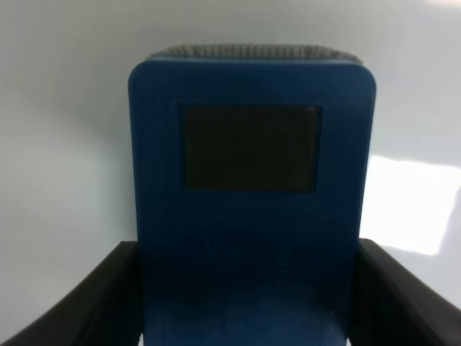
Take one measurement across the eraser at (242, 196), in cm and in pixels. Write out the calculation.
Physical size ≈ 5.4 cm
Endpoints: (135, 196), (362, 196)
Size in pixels = 362 − 135 = 227 px
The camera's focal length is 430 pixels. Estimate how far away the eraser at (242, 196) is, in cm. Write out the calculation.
Depth = focal length × physical size ÷ size in pixels = 430 × 5.4 ÷ 227 = 10.2 cm
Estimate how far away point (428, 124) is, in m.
0.158
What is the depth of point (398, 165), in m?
0.164
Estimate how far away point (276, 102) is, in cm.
9.7
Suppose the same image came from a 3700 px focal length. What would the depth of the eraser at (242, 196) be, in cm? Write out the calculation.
Depth = focal length × physical size ÷ size in pixels = 3700 × 5.4 ÷ 227 = 88.0 cm
